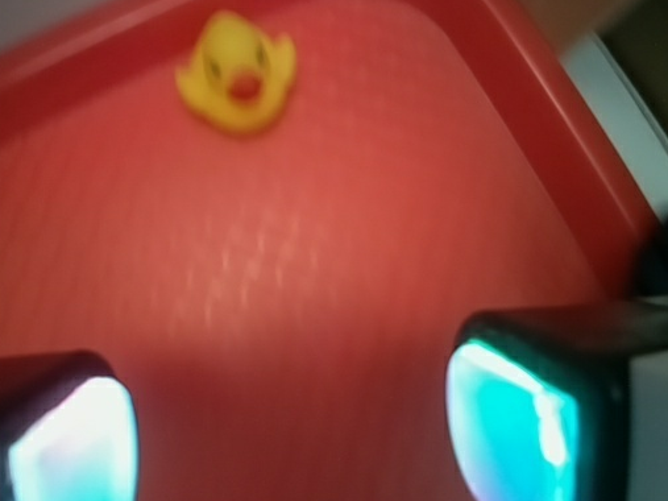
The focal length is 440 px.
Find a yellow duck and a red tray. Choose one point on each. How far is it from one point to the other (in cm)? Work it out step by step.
Yellow duck: pixel (236, 79), depth ≈ 11.8 cm
Red tray: pixel (278, 284), depth ≈ 12.8 cm
Gap across the image ≈ 5.8 cm
Depth gap = 12.8 − 11.8 = 1.0 cm
Total distance = √(gap across the image² + depth gap²) = √(5.8² + 1.0²) = 5.9 cm
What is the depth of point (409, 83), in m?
0.14
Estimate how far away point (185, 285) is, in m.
0.13
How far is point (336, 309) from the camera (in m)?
0.13
